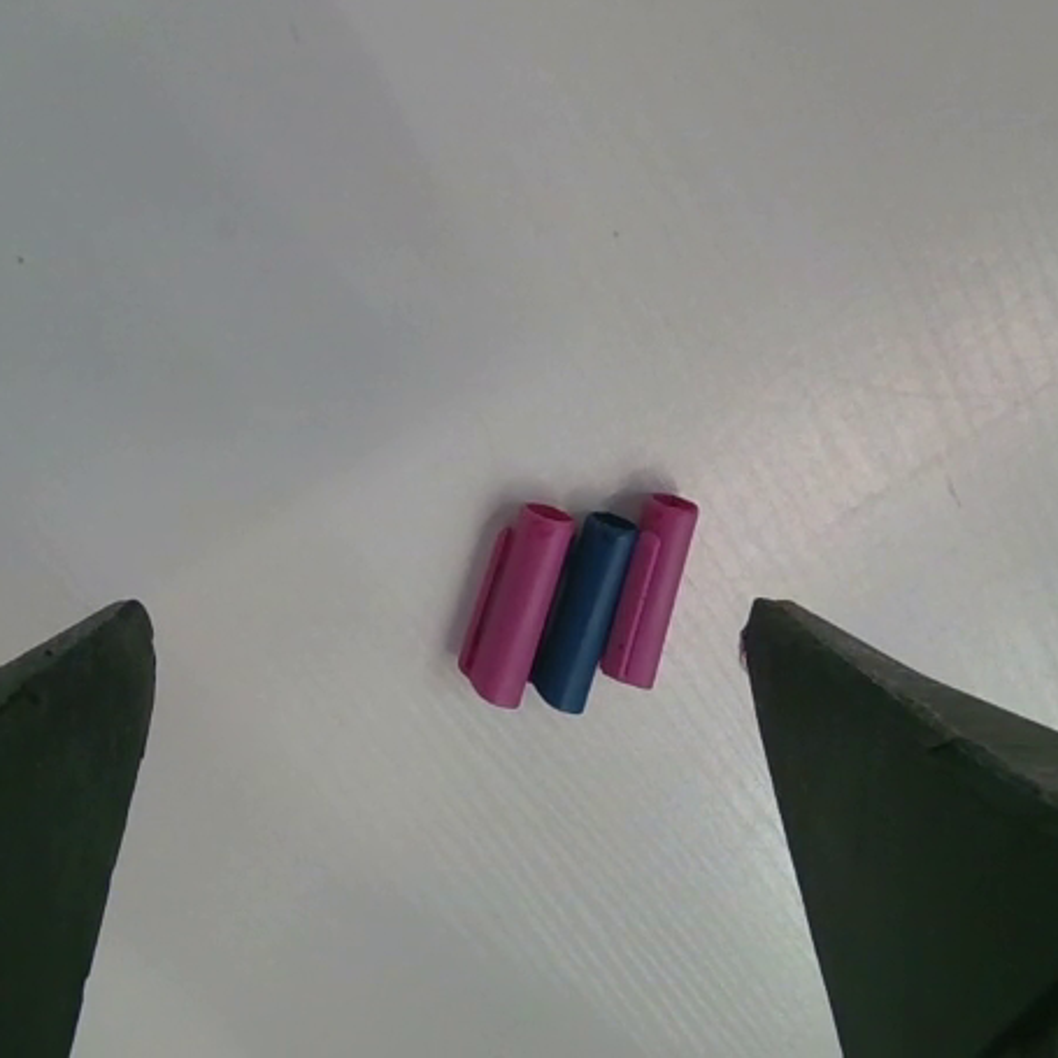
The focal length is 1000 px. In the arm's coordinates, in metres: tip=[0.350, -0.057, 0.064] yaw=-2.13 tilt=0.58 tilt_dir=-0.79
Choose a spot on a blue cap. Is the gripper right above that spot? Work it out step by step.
Blue cap: pixel (598, 556)
Going straight down, the gripper lands at: (416, 511)
Error right in the picture ≈ 0.036 m
Error up in the picture ≈ -0.010 m
Picture right, in the arm's axes = (cos(yaw), sin(yaw)) = (cos(-2.13), sin(-2.13)) = (-0.531, -0.848)
Picture up, in the arm's axes = (-sin(yaw), cos(yaw)) = (0.848, -0.531)
Move = error right × picture right + error up × picture up = 0.036 × (-0.531, -0.848) + (-0.010) × (0.848, -0.531) = (-0.028, -0.025) m
Goal = tip + move = (0.350, -0.057) + (-0.028, -0.025) = (0.322, -0.082) m
Distance to move = √((-0.028)² + (-0.025)²) = 0.038 m
Lined up (within 0.02 m)? 0.038 ≥ 0.02, so no
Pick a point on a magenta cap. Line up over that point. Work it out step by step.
Magenta cap: pixel (529, 547)
Going straight down, the gripper lands at: (416, 511)
Error right in the picture ≈ 0.021 m
Error up in the picture ≈ -0.007 m
Picture right, in the arm's axes = (cos(yaw), sin(yaw)) = (cos(-2.13), sin(-2.13)) = (-0.531, -0.848)
Picture up, in the arm's axes = (-sin(yaw), cos(yaw)) = (0.848, -0.531)
Move = error right × picture right + error up × picture up = 0.021 × (-0.531, -0.848) + (-0.007) × (0.848, -0.531) = (-0.017, -0.014) m
Goal = tip + move = (0.350, -0.057) + (-0.017, -0.014) = (0.333, -0.071) m
Distance to move = √((-0.017)² + (-0.014)²) = 0.022 m
Lined up before the move (within 0.02 m)? 0.022 ≥ 0.02, so no
